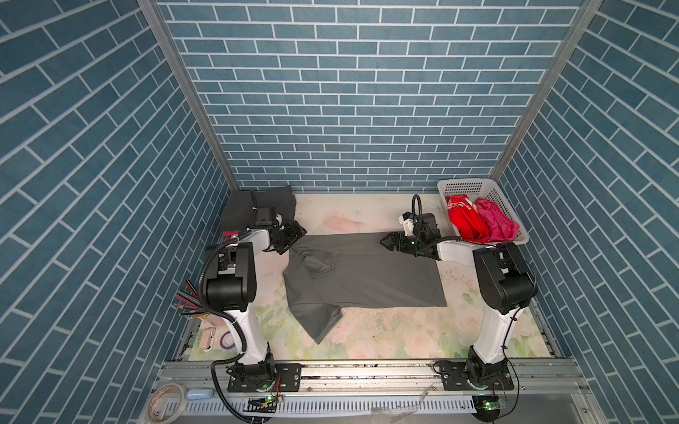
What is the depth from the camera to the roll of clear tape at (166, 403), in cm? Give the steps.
Opposite edges: (146, 403), (186, 403)
Real span ≈ 10.5 cm
Span in pixels = 186 − 146 = 40 px
Focal length ≈ 260 px
Depth = focal length × real span ÷ span in pixels = 260 × 10.5 ÷ 40 = 68.2 cm
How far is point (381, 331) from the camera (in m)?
0.839
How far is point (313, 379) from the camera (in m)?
0.761
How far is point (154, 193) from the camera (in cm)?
74.2
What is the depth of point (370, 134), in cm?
103.4
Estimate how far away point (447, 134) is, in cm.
103.6
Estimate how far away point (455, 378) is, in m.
0.748
